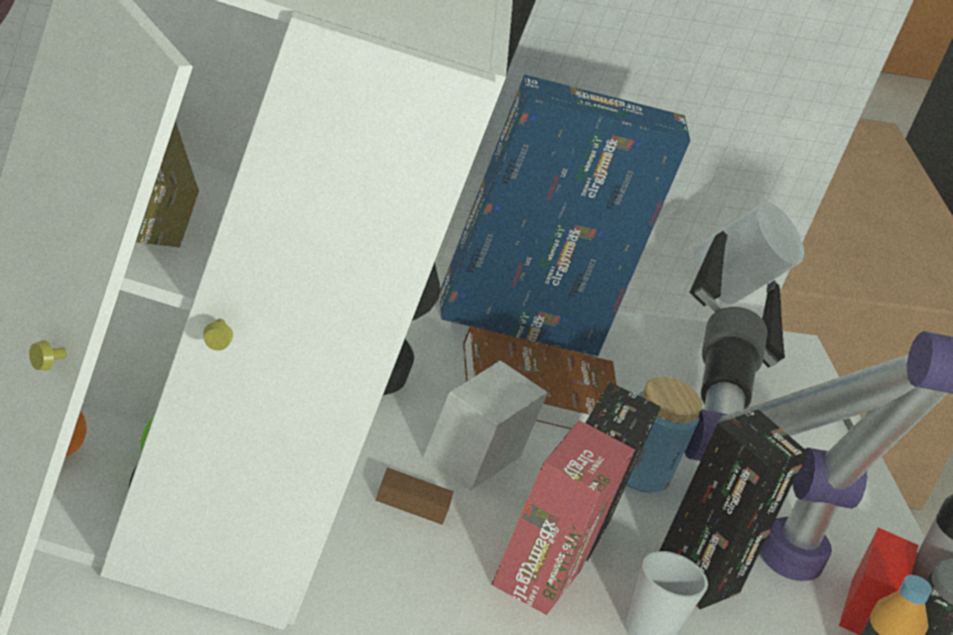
how far away is the block located at (414, 495) from the camera in this shot
Give it in m.
Around 3.45 m.
Do you think the surface at (132, 559) or the surface at (489, 189) is closer to the camera?
The surface at (132, 559).
How far away from the viewer does the box located at (484, 425) sit in m?
Around 3.49 m.
Depth difference? the surface at (515, 365) vs. the surface at (334, 386). Give it in m.
Around 0.63 m.
Distance, the box located at (484, 425) to the block located at (414, 495) in m?
Around 0.11 m.
What's the depth of the surface at (494, 478) in this frame in m?
Around 3.56 m.
At what distance from the camera does the surface at (720, 487) appear in m?
Around 3.43 m.
